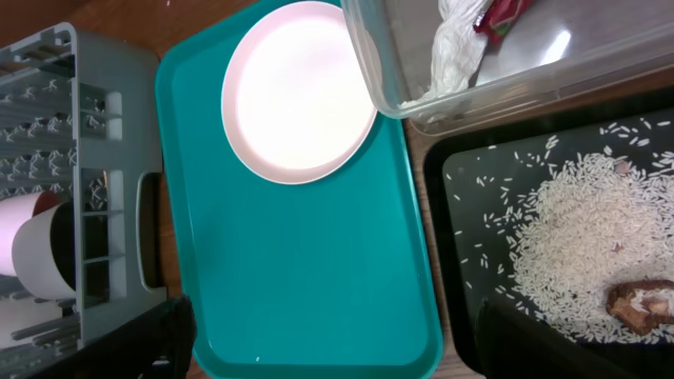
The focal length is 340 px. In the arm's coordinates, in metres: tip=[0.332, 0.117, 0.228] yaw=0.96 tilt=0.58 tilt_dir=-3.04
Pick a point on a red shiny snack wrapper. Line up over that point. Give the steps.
Red shiny snack wrapper: pixel (503, 20)
Where the gripper would land: (436, 228)
Gap right in the image ≈ 0.053 m
Gap up in the image ≈ 0.167 m
Image right, in the arm's axes = (cos(yaw), sin(yaw)) = (cos(0.96), sin(0.96)) = (0.574, 0.819)
Image up, in the arm's axes = (-sin(yaw), cos(yaw)) = (-0.819, 0.574)
Move = gap right × image right + gap up × image up = 0.053 × (0.574, 0.819) + 0.167 × (-0.819, 0.574) = (-0.106, 0.139) m
New position = tip + move = (0.332, 0.117) + (-0.106, 0.139) = (0.226, 0.256) m
Distance to move = √((-0.106)² + 0.139²) = 0.175 m
Lined up before moving (within 0.02 m)? 0.175 ≥ 0.02, so no
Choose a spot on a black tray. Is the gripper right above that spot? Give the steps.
Black tray: pixel (645, 359)
Where the gripper would land: (436, 228)
Gap right in the image ≈ 0.146 m
Gap up in the image ≈ -0.087 m
Image right, in the arm's axes = (cos(yaw), sin(yaw)) = (cos(0.96), sin(0.96)) = (0.574, 0.819)
Image up, in the arm's axes = (-sin(yaw), cos(yaw)) = (-0.819, 0.574)
Move = gap right × image right + gap up × image up = 0.146 × (0.574, 0.819) + (-0.087) × (-0.819, 0.574) = (0.155, 0.070) m
New position = tip + move = (0.332, 0.117) + (0.155, 0.070) = (0.487, 0.187) m
Distance to move = √(0.155² + 0.070²) = 0.170 m
Lined up (within 0.02 m)? 0.170 ≥ 0.02, so no
